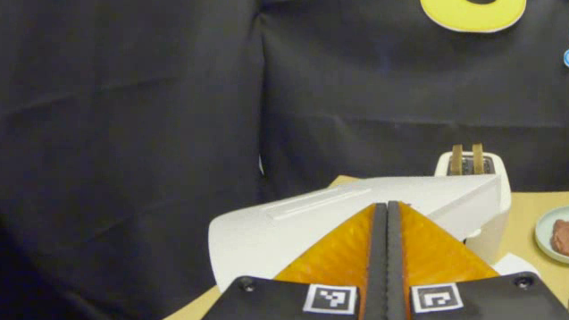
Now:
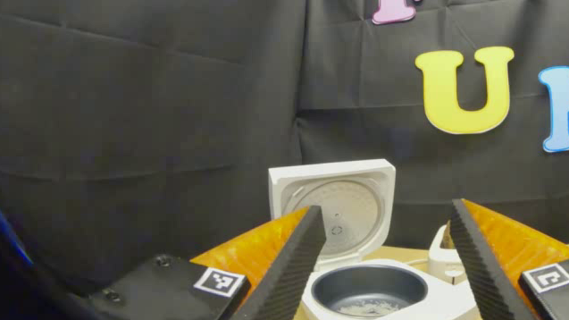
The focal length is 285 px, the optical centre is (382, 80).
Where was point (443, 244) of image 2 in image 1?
[451, 171]
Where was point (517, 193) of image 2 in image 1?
[529, 116]
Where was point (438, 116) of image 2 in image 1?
[436, 8]
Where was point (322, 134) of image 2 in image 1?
[290, 32]
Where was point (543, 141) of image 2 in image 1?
[564, 53]
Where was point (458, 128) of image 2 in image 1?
[462, 24]
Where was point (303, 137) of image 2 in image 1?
[266, 36]
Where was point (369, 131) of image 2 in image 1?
[349, 25]
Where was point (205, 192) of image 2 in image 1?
[144, 114]
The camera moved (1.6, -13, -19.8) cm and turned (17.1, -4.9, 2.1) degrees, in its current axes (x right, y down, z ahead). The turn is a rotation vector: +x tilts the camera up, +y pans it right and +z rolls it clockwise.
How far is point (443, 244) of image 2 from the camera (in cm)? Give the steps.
In image 1: (451, 171)
Lens distortion: too large to triangulate
Depth by eye: about 59.0 cm
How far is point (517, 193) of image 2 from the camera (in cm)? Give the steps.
In image 1: (529, 116)
Lens distortion: too large to triangulate
Depth by eye: about 78.5 cm
